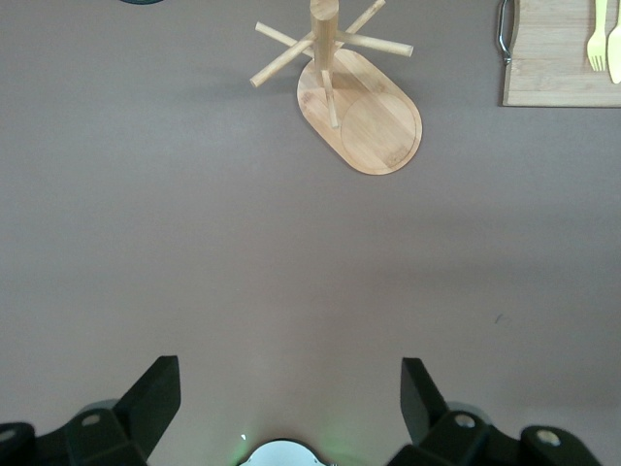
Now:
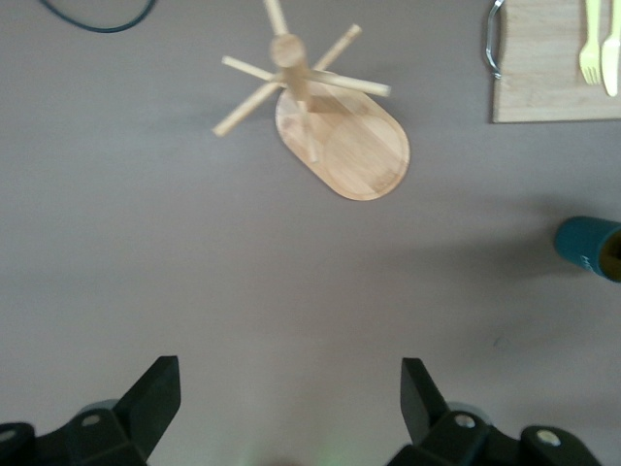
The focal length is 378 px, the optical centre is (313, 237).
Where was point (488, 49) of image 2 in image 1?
[501, 35]
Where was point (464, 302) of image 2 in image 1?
[468, 279]
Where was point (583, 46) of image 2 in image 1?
[591, 34]
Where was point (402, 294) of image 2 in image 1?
[409, 268]
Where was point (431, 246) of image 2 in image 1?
[439, 222]
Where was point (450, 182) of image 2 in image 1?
[460, 161]
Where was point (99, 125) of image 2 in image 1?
[127, 93]
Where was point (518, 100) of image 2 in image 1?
[527, 84]
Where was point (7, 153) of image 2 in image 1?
[37, 116]
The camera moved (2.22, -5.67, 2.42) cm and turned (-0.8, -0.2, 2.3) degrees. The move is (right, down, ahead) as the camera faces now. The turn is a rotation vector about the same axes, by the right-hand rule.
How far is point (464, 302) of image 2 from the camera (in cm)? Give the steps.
Match in image 1: (468, 279)
Lens distortion: small
Without the rotation = (468, 279) rotated by (0.8, 0.2, -2.3) degrees = (471, 267)
Shift in y = 267 - 302 = -35 px
Pixels from centre = 267 - 237 = 30 px
Depth = (focal length * move down - pixels from centre * move ahead) / shift = (378 * (-5.67) - 30 * 2.42) / (-35) = (-2143.26 - 72.6) / (-35) = -2215.86 / (-35) = 63.3 cm
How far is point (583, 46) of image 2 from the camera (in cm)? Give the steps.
Match in image 1: (591, 34)
Lens distortion: small
Without the rotation = (591, 34) rotated by (0.8, 0.2, -2.3) degrees = (587, 15)
Shift in y = 15 - 46 = -31 px
Pixels from centre = 15 - 237 = -222 px
Depth = (focal length * move down - pixels from centre * move ahead) / shift = (378 * (-5.67) - (-222) * 2.42) / (-31) = (-2143.26 - (-537.24)) / (-31) = -1606.02 / (-31) = 51.8 cm
